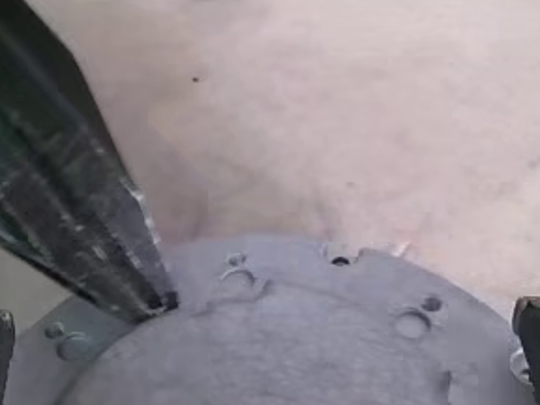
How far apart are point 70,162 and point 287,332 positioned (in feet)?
0.129

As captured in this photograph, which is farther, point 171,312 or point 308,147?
point 308,147

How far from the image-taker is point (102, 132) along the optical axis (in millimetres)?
109

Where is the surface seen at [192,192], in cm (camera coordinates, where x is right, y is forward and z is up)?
(-1.2, 11.6, 0.2)

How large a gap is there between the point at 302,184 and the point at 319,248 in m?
0.019

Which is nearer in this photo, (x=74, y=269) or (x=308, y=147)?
(x=74, y=269)

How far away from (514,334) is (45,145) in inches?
2.74

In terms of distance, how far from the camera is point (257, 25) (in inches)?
6.51

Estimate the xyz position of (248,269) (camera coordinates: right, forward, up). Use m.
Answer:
(-0.003, 0.102, -0.009)

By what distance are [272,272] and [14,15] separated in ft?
0.179

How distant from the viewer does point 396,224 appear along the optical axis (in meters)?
0.122

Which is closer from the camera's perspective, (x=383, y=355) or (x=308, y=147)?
(x=383, y=355)

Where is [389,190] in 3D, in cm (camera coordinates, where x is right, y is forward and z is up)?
(2.0, 12.9, 0.2)

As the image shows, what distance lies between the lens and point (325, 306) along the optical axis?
10.0cm

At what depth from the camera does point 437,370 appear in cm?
9.5

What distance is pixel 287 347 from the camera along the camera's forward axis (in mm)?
98

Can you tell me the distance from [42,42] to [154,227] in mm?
33

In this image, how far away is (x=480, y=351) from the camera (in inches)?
3.84

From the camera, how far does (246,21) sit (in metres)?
0.167

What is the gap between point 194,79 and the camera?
0.140m

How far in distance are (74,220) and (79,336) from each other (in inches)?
0.64
